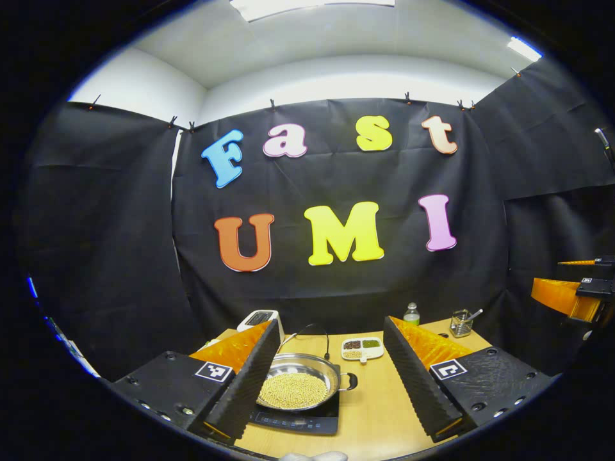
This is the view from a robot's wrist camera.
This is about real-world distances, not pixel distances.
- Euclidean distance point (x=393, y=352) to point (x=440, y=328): 0.829m
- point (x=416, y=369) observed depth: 0.064m
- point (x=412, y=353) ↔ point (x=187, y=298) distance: 1.195m
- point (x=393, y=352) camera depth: 0.102m
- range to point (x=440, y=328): 0.641m
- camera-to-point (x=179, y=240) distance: 1.011m
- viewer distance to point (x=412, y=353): 0.078m
